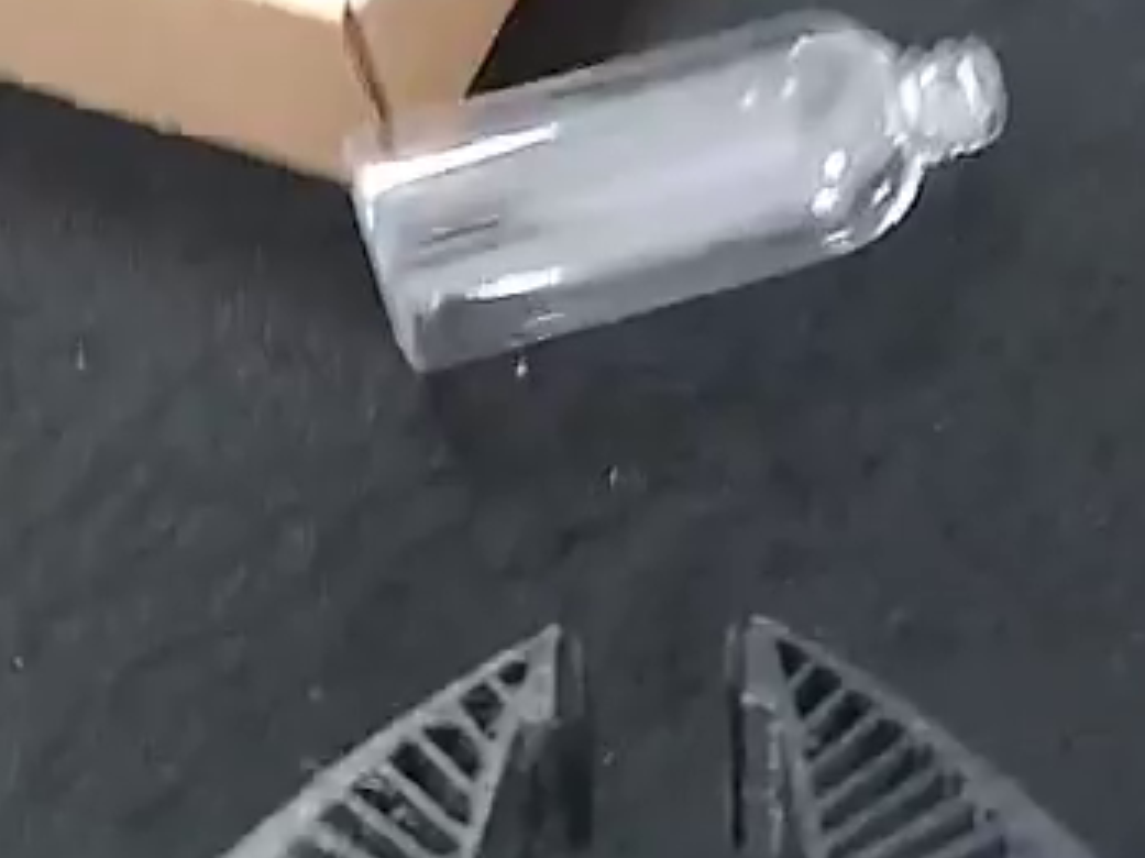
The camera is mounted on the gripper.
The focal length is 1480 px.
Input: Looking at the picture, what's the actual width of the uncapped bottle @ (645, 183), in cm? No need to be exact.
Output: 4 cm
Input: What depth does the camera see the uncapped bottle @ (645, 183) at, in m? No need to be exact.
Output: 0.25 m
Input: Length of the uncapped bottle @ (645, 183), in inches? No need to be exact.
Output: 5 in
